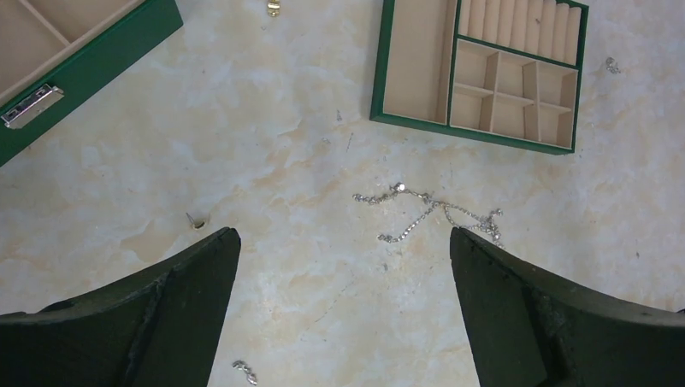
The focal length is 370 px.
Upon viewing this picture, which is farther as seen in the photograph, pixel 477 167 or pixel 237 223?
pixel 477 167

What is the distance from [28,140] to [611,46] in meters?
0.571

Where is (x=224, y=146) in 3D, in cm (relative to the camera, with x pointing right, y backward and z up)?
(-9.8, -30.7, 3.9)

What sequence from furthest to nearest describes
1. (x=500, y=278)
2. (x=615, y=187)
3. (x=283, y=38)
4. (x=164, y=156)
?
(x=615, y=187) > (x=283, y=38) > (x=164, y=156) > (x=500, y=278)

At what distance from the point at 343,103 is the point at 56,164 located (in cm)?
23.2

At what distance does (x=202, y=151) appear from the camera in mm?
302

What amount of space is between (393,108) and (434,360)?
246 mm

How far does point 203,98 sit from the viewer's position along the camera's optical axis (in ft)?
0.990

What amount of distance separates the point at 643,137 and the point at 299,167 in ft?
1.339

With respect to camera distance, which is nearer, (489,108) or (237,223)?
(237,223)

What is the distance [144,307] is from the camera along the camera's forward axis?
80 mm

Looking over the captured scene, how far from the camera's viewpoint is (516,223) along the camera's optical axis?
1.258 ft

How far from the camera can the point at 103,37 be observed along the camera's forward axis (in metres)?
0.231

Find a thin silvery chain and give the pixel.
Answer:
[428, 212]

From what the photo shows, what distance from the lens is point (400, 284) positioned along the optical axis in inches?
13.79

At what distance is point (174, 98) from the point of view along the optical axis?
0.971 ft

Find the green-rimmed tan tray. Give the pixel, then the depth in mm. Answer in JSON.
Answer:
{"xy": [469, 130], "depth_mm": 342}

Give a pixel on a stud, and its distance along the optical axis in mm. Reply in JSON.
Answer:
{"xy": [195, 221], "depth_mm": 302}

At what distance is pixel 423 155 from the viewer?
0.355 meters

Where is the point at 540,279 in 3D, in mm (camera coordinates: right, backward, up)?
(50, -93, -22)
